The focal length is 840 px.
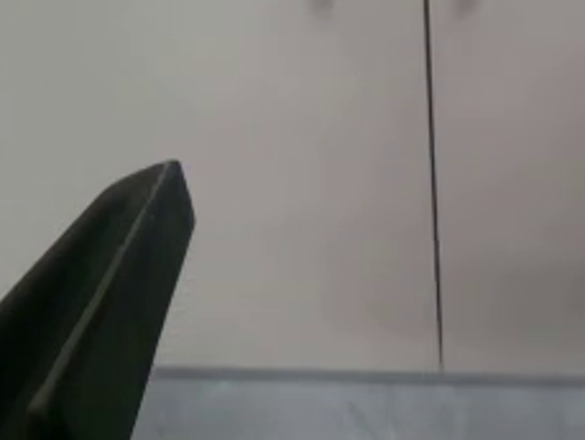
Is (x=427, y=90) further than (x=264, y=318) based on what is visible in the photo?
No

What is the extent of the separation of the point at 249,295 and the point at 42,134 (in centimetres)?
20.1

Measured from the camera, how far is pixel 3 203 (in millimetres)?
614

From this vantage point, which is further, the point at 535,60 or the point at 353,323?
the point at 353,323

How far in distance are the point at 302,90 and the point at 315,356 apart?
301 mm

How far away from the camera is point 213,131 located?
1.767ft

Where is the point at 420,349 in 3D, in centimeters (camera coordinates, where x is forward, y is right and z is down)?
(71.1, 10.9, 10.9)

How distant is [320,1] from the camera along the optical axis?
45.5 centimetres

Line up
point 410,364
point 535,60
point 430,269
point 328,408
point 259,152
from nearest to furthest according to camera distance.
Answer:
point 535,60 < point 259,152 < point 430,269 < point 410,364 < point 328,408

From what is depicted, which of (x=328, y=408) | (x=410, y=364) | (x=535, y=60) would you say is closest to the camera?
(x=535, y=60)

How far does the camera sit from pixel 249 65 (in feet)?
1.623

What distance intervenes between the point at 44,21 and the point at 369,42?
6.97 inches

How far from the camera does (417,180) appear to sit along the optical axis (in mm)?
554

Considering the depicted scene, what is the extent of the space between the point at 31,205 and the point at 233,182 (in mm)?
143

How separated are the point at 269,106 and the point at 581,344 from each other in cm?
35.1

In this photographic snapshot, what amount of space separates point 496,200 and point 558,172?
0.047 metres

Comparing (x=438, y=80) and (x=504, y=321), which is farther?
(x=504, y=321)

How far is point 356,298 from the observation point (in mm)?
663

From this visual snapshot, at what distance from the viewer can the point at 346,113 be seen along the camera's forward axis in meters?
0.514

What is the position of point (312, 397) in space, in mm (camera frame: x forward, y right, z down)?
(849, 22, 176)

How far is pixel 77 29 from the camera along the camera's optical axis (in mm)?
491

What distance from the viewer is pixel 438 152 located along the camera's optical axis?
1.739ft

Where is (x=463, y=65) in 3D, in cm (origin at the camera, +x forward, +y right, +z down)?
(47.5, 9.8, -8.9)
